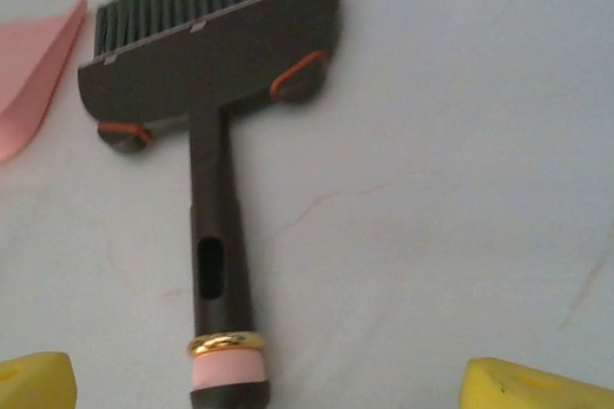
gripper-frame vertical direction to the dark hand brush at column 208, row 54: up
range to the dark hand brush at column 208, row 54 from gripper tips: 18.7 centimetres
